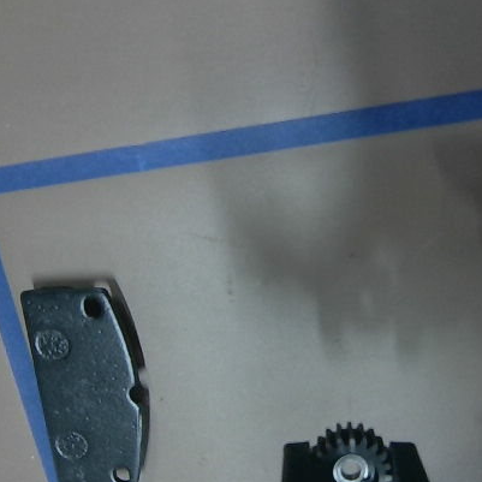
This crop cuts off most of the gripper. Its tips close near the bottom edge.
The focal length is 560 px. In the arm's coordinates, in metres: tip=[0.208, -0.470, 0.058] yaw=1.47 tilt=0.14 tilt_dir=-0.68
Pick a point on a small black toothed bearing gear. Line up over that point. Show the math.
Small black toothed bearing gear: at (352, 460)
Where the gripper would land: (349, 477)
Offset right in the image: about 0.001 m
Offset up in the image: about 0.012 m
Image right, in the arm's axes = (cos(yaw), sin(yaw)) = (cos(1.47), sin(1.47)) = (0.101, 0.995)
Image up, in the arm's axes = (-sin(yaw), cos(yaw)) = (-0.995, 0.101)
Move = offset right * image right + offset up * image up = 0.001 * (0.101, 0.995) + 0.012 * (-0.995, 0.101) = (-0.012, 0.002) m
New position = tip + move = (0.208, -0.470) + (-0.012, 0.002) = (0.196, -0.468) m
Distance to move = sqrt((-0.012)^2 + 0.002^2) = 0.012 m
Lined up before the move (within 0.02 m)? 0.012 < 0.02, so yes
